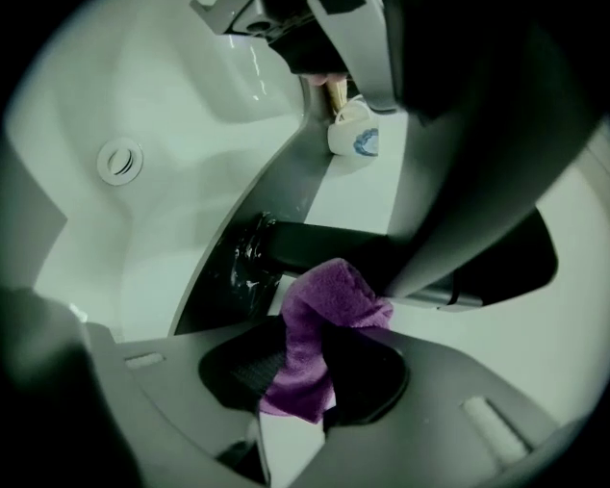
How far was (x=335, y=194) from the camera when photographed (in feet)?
0.743

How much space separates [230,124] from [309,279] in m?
0.246

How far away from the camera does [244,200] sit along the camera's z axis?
115 mm

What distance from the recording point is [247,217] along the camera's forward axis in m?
0.119

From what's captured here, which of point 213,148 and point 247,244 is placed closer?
point 247,244

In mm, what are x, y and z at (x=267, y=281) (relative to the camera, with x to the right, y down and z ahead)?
(-41, 41, 154)

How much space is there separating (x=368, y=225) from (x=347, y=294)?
12.6 centimetres

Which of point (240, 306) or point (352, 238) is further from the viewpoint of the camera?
point (240, 306)

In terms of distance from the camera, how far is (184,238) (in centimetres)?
10.2

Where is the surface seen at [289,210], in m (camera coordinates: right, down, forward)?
(-0.019, -0.041, 0.173)

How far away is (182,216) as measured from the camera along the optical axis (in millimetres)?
110

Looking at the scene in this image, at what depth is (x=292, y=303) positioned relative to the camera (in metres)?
0.094

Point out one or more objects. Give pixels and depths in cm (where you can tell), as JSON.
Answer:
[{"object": "purple cloth", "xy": [317, 331], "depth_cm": 9.2}, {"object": "black spout", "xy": [316, 244], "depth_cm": 10.6}, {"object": "drain", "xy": [119, 162]}]

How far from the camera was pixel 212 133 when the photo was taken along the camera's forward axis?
15.7 centimetres

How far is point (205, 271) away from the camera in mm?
92

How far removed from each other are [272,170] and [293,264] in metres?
0.098

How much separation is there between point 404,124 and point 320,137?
296 millimetres

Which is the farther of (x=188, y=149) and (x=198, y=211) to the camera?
(x=188, y=149)
